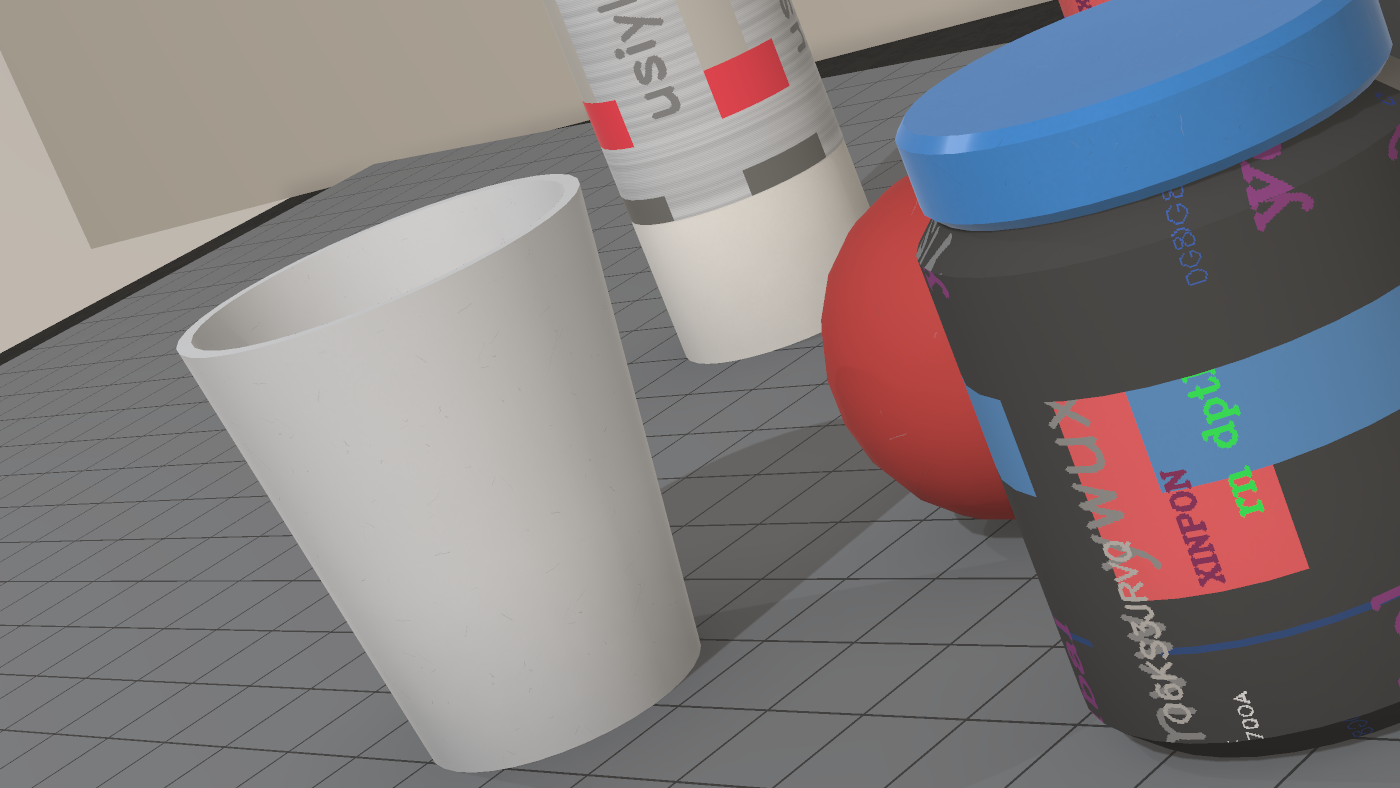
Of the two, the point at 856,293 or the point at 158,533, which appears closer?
the point at 856,293

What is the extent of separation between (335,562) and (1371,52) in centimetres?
21.9

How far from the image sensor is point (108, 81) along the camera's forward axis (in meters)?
5.907

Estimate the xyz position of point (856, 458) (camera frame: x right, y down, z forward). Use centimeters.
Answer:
(3.4, 1.4, 64.2)

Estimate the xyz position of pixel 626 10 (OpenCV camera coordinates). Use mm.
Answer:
(-18, -96, 728)

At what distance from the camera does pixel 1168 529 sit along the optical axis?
41.8cm

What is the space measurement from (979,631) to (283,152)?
530.7cm

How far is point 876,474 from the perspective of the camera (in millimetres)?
626

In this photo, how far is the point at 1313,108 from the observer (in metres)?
0.405

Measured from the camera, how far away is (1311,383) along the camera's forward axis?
16.03 inches

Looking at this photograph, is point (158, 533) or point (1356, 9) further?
point (158, 533)

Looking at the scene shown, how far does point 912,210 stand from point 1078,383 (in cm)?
12.9

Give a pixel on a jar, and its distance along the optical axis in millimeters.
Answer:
(1188, 351), 406 millimeters

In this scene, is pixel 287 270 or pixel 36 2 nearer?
pixel 287 270

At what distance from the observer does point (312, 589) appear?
0.707m

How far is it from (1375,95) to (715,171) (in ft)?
1.105

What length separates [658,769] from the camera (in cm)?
51.8

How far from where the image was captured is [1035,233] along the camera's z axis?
413 mm
